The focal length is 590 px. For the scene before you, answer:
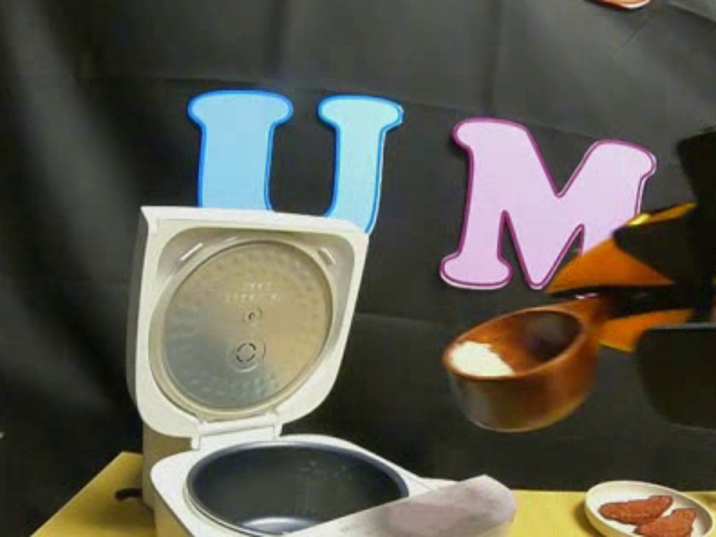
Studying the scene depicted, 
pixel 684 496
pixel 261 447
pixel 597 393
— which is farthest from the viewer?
pixel 597 393

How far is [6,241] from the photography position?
0.820 metres

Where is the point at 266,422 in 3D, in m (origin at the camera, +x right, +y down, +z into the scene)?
(-0.100, 0.192, 0.612)

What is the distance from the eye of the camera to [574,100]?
90.3 centimetres

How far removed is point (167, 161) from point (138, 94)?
0.142m

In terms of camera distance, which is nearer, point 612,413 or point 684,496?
point 684,496

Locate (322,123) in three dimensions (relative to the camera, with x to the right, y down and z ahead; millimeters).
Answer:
(-50, -258, 877)

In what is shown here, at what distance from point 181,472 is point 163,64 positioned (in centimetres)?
71.2

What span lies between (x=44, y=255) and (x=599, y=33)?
1041mm

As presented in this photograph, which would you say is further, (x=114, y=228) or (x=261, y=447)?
(x=114, y=228)

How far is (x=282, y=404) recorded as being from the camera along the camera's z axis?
62.2 cm

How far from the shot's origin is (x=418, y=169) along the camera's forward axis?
2.923ft

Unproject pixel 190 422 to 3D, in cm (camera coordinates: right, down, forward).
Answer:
(-16.9, 17.4, 54.8)

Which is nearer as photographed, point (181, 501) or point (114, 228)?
point (181, 501)

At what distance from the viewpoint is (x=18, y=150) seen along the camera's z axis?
81.8 centimetres

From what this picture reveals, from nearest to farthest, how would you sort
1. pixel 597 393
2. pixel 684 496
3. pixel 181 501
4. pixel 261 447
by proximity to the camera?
pixel 181 501 < pixel 261 447 < pixel 684 496 < pixel 597 393

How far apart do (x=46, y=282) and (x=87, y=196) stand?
172mm

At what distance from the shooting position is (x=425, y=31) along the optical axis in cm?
89.2

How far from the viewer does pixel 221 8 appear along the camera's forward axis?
86.0cm

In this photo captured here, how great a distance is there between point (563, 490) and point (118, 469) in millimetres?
754

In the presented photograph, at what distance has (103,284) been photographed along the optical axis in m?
0.840

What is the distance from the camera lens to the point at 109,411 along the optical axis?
33.20 inches

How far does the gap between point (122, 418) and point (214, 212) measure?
21.21 inches
